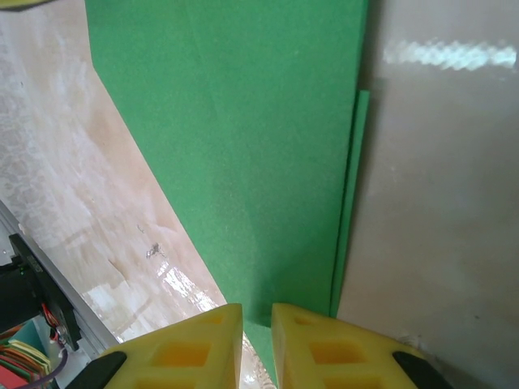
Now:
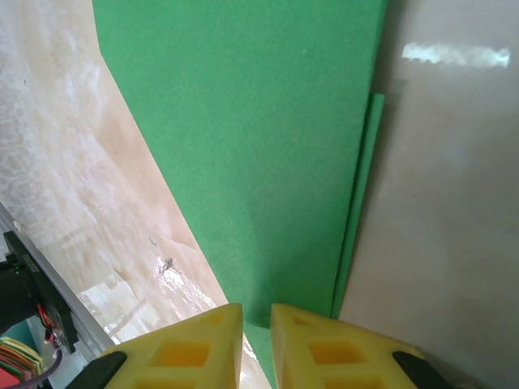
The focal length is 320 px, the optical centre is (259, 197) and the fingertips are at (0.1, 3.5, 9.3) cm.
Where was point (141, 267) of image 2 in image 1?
[132, 255]
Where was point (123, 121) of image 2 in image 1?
[108, 112]
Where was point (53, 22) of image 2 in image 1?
[43, 24]
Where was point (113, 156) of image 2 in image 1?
[101, 148]
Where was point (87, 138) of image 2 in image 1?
[78, 132]
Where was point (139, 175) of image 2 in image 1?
[125, 164]
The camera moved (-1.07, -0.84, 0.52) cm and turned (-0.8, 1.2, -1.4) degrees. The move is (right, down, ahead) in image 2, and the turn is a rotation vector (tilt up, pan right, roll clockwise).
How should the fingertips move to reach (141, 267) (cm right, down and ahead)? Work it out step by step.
Same point in image 1: (132, 255)
Lens distortion: small
Without the rotation = (132, 255) rotated by (0.8, -1.2, 1.4) degrees = (123, 248)
Disparity in y = 248 - 267 = -19 px
Pixels from centre = 248 - 197 = 51 px
Depth = (focal length * move down - pixels from centre * move ahead) / disparity = (320 * (-0.84) - 51 * 0.52) / (-19) = (-268.8 - 26.52) / (-19) = -295.32 / (-19) = 15.5 cm
Right of the camera = (x - centre x) * depth / focal length = (141 - 259) * 15.5 / 320 = -5.7 cm
Down from the camera = (y - centre y) * depth / focal length = (267 - 197) * 15.5 / 320 = 3.4 cm
From the fingertips = (right, down, depth) - fingertips = (-5.7, 3.4, 15.5) - (0.1, 3.5, 9.3) = (-5.8, -0.1, 6.2) cm
Between the fingers? no
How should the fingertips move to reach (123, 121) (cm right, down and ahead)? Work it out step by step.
Same point in image 1: (108, 112)
Lens distortion: small
Without the rotation = (108, 112) rotated by (0.8, -1.2, 1.4) degrees = (101, 103)
Disparity in x = 101 - 123 = -22 px
Pixels from centre = 101 - 259 = -158 px
Depth = (focal length * move right - pixels from centre * move ahead) / disparity = (320 * (-1.07) - (-158) * 0.52) / (-22) = (-342.4 - (-82.16)) / (-22) = -260.24 / (-22) = 11.8 cm
Right of the camera = (x - centre x) * depth / focal length = (123 - 259) * 11.8 / 320 = -5.0 cm
Down from the camera = (y - centre y) * depth / focal length = (121 - 197) * 11.8 / 320 = -2.8 cm
From the fingertips = (right, down, depth) - fingertips = (-5.0, -2.8, 11.8) - (0.1, 3.5, 9.3) = (-5.1, -6.3, 2.5) cm
Between the fingers? no
